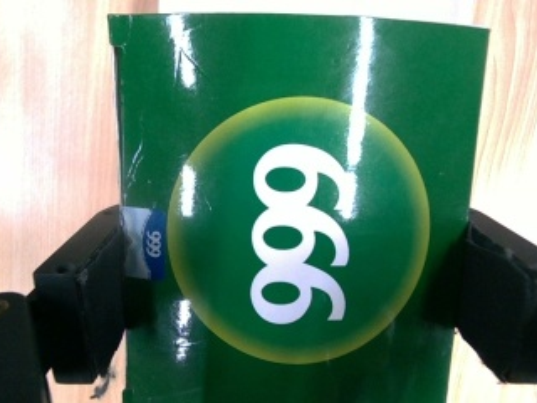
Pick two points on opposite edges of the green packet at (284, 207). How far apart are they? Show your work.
Real size ≈ 7.3 cm
Endpoints: (123, 207), (467, 209)
Apparent size = √((467 - 123)² + (209 - 207)²) = 344 px
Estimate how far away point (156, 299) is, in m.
0.08
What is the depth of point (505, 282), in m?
0.07
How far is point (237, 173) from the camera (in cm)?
7.1
